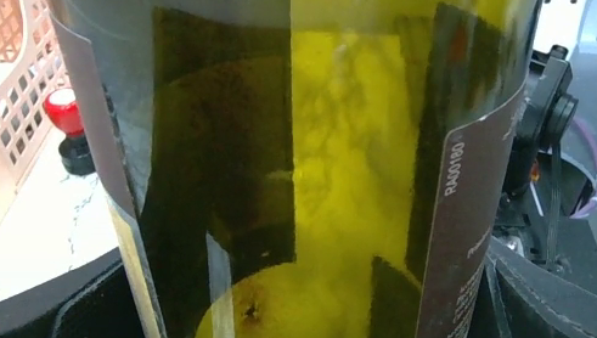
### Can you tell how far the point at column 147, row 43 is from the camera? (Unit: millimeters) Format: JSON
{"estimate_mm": 63}

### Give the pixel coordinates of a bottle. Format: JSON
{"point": [327, 112]}

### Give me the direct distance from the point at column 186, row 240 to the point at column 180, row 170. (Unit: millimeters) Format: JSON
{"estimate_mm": 12}

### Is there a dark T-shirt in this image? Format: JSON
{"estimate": false}

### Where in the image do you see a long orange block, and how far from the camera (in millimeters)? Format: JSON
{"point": null, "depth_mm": null}

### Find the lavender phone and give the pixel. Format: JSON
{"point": null}

